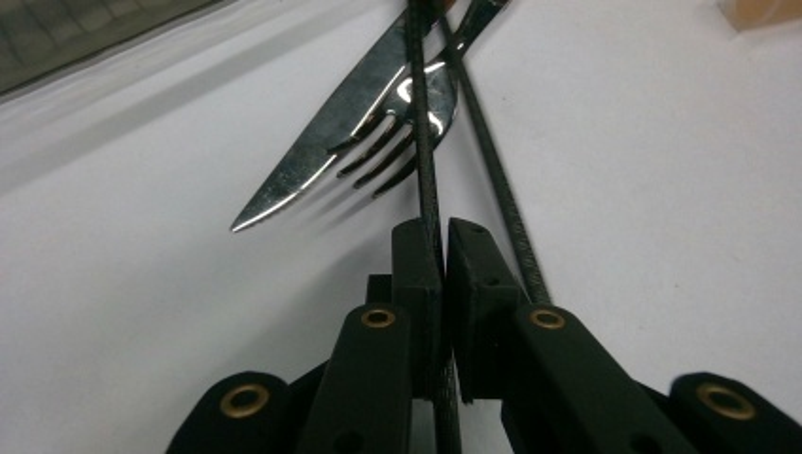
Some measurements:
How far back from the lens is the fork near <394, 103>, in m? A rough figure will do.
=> 0.14m.
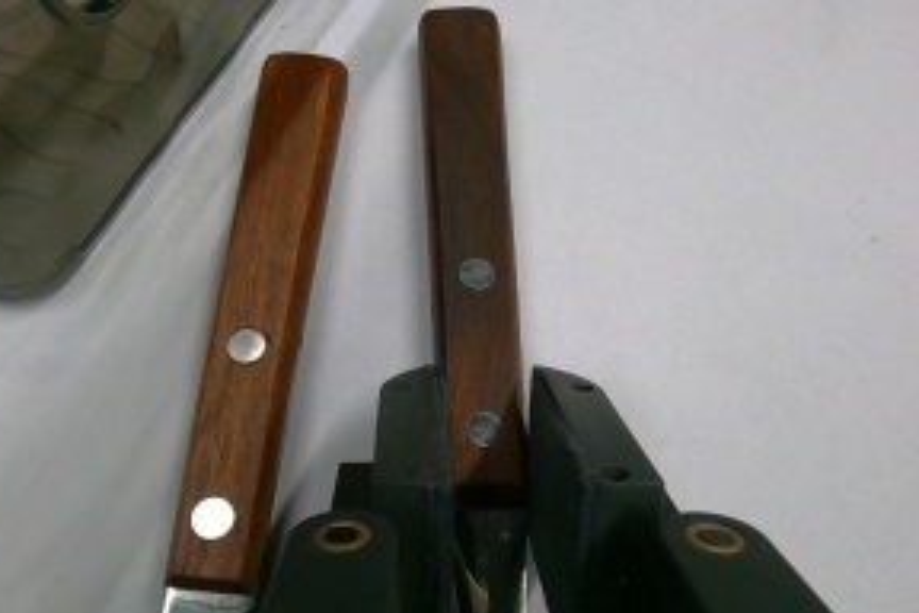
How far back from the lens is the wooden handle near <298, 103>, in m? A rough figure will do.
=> 0.13m.
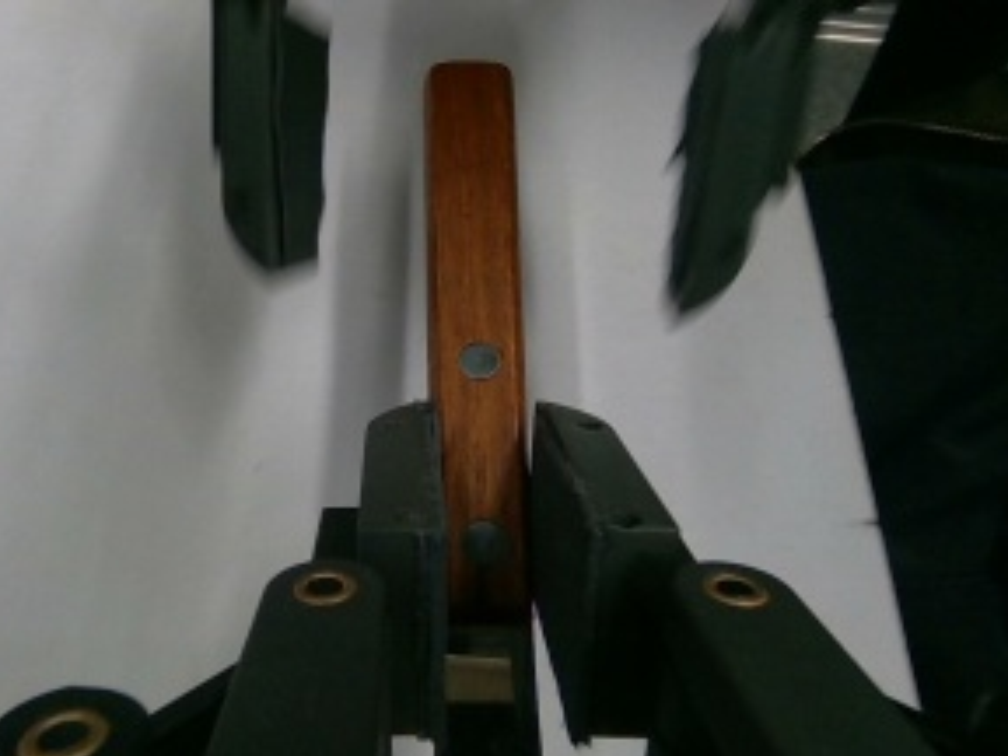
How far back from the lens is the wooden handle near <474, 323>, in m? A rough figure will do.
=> 0.10m.
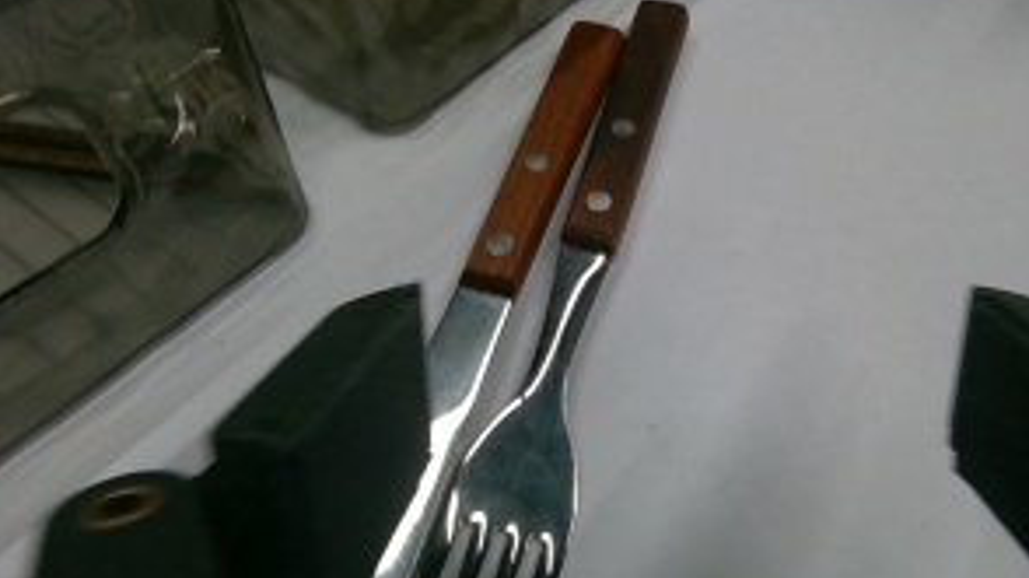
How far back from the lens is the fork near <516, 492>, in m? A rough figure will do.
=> 0.14m.
